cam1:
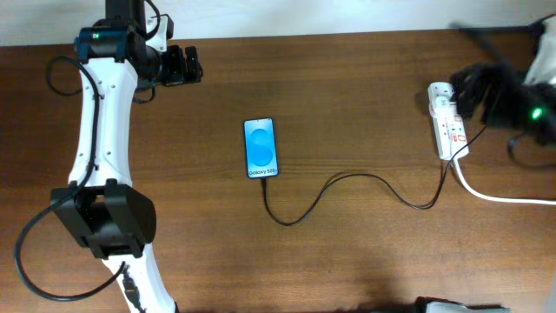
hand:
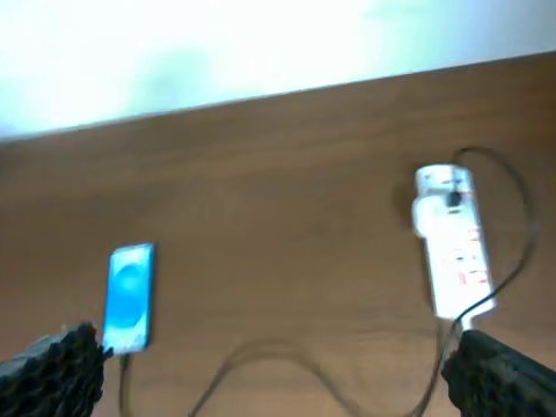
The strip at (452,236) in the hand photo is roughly 2.9 inches across.
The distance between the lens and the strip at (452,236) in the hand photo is 19.1 inches.
